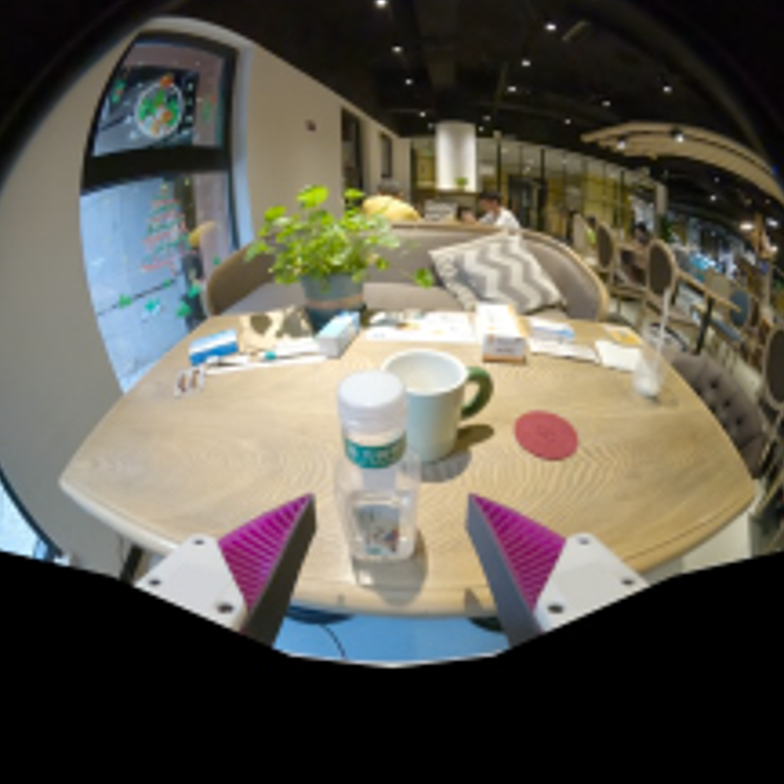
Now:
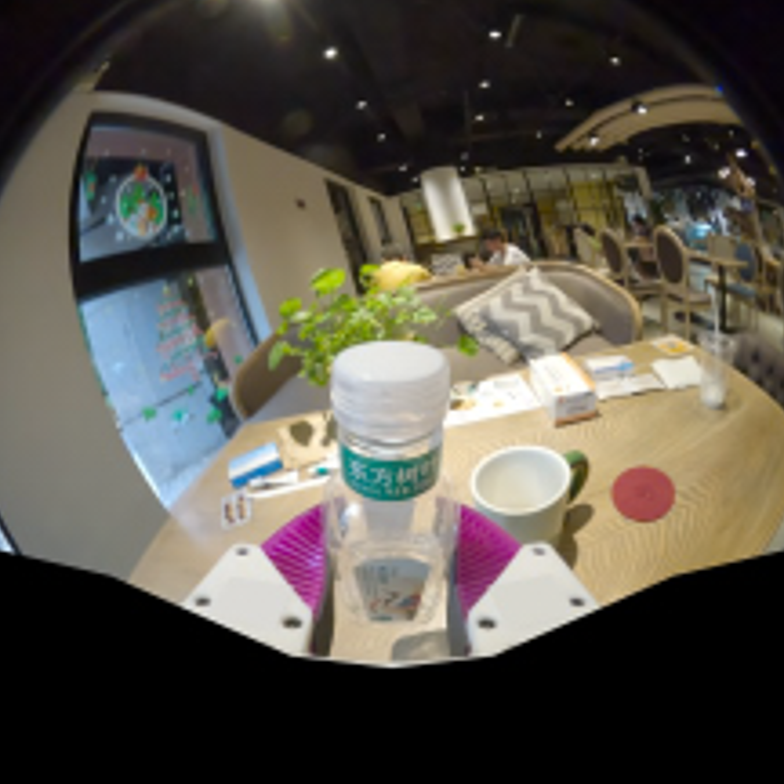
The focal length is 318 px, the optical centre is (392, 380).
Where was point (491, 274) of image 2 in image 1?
[476, 228]
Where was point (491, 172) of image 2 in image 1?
[509, 140]
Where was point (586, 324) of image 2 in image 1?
[552, 298]
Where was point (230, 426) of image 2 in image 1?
[196, 323]
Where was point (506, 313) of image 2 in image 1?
[478, 267]
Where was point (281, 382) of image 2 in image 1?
[252, 288]
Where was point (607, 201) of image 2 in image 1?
[619, 202]
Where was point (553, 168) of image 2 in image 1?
[572, 155]
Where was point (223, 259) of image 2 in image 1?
[223, 165]
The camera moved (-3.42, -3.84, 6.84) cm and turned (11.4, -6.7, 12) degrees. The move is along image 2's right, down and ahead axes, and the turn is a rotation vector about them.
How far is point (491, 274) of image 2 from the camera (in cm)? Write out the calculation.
Same point in image 1: (476, 228)
Lens distortion: too large to triangulate
Depth ≈ 146.7 cm
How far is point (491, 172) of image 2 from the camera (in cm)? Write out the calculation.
Same point in image 1: (509, 140)
Lens distortion: too large to triangulate
Depth ≈ 489.2 cm
